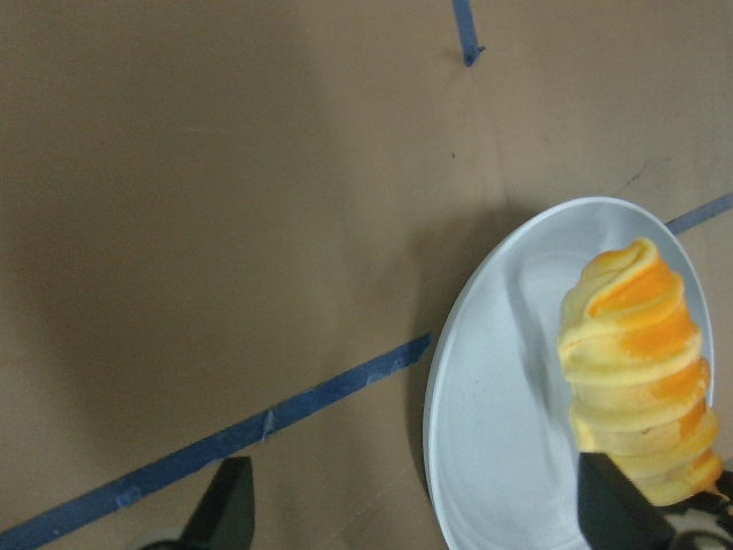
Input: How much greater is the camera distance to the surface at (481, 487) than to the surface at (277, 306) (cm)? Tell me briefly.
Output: 4.9 centimeters farther.
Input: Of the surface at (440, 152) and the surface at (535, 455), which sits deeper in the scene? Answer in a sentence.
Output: The surface at (535, 455), it's more distant.
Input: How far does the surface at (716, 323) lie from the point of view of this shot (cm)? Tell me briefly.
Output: About 35.3 centimeters from the camera.
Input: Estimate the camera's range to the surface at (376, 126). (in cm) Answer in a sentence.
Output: Its depth is about 21.8 centimeters.
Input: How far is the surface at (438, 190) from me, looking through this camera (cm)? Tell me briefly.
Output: Around 23.5 centimeters.
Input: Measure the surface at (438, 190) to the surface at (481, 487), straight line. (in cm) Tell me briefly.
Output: Looks like 14.0 centimeters.
